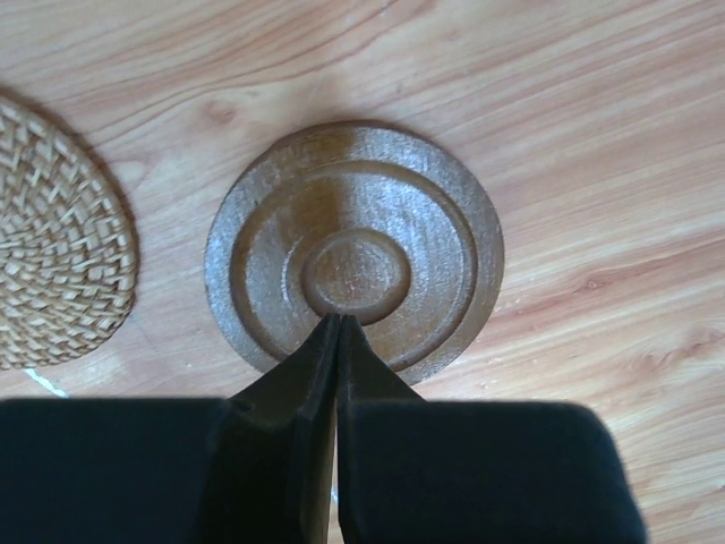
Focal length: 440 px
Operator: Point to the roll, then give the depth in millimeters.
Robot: I can't find the roll in this picture.
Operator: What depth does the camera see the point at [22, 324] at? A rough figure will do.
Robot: approx. 162 millimeters
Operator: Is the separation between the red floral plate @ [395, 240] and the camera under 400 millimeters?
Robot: I'd need a view that shows the red floral plate, and this one doesn't.
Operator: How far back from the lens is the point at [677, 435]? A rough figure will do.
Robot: approx. 232 millimeters
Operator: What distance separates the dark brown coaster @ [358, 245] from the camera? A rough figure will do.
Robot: approx. 159 millimeters
